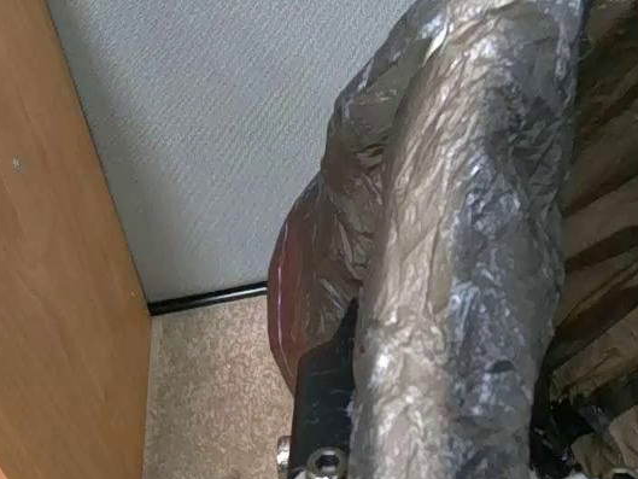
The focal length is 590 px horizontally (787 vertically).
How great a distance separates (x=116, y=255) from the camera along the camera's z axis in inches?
21.87

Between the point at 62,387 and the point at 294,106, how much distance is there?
259mm

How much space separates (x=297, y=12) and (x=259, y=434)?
0.281m

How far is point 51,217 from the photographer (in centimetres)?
42.1

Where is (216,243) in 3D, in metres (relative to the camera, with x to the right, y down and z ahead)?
(-0.102, 0.004, 0.599)

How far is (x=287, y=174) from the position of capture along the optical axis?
1.864ft

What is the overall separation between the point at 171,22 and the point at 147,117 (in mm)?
73

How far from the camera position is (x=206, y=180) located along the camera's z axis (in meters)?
0.559

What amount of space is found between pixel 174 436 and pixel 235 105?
23.7cm

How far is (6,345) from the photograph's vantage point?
13.09 inches

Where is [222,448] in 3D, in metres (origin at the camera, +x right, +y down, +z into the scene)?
(-0.089, 0.145, 0.542)

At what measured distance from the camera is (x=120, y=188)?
0.563 metres

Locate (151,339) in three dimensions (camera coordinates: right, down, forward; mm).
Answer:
(-178, 81, 632)

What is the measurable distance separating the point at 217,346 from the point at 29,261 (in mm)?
259

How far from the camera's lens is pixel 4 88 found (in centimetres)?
38.4

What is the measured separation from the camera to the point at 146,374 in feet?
1.948

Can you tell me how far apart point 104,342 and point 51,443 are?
0.409 ft

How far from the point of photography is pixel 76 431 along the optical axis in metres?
0.405
